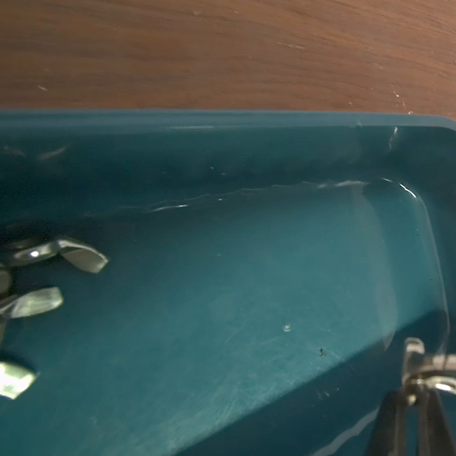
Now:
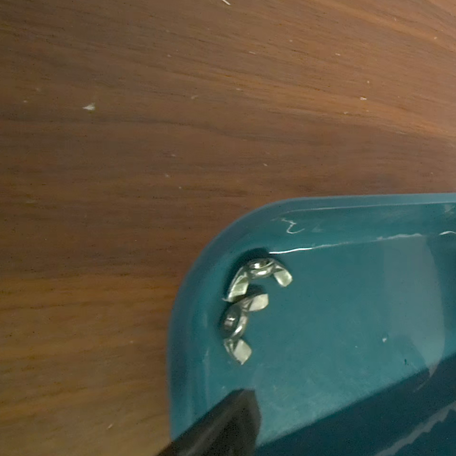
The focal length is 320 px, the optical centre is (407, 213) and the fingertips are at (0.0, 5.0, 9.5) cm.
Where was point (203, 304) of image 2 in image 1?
out of view
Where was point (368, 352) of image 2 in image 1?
[260, 347]
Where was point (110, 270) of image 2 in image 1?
out of view
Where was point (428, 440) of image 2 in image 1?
[357, 445]
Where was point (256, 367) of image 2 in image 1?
[53, 396]
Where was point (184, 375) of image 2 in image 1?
out of view
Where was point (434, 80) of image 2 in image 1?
out of view
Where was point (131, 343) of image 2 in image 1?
out of view
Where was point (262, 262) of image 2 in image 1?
[34, 242]
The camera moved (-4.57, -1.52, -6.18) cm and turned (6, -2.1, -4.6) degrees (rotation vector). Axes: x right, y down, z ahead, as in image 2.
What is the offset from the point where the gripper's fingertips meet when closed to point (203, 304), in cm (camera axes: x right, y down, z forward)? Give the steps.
In image 1: out of view, so can't triangulate
Depth ~ 15.7 cm
Right of the camera ~ -10.0 cm
Down from the camera ~ 4.1 cm
From the fingertips = (right, down, depth) - fingertips = (-10.0, 4.1, 15.7) - (0.0, 5.0, 9.5) = (-10.0, -0.9, 6.2) cm
Is that point where the fingertips would close? no
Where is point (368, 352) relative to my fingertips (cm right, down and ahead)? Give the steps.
In image 1: (260, 347)
Lens distortion: small
Without the rotation = (260, 347) rotated by (-6, 2.1, 4.6) degrees = (255, 373)
Shift in x = 255 - 368 = -113 px
Pixels from centre = 255 - 407 = -152 px
Depth = (focal length * move right - pixels from centre * move ahead) / shift = (320 * (-4.57) - (-152) * (-6.18)) / (-113) = (-1462.4 - 939.36) / (-113) = -2401.76 / (-113) = 21.3 cm
Right of the camera ~ -2.6 cm
Down from the camera ~ 8.5 cm
From the fingertips = (right, down, depth) - fingertips = (-2.6, 8.5, 21.3) - (0.0, 5.0, 9.5) = (-2.6, 3.5, 11.8) cm
Is that point where the fingertips would close? no
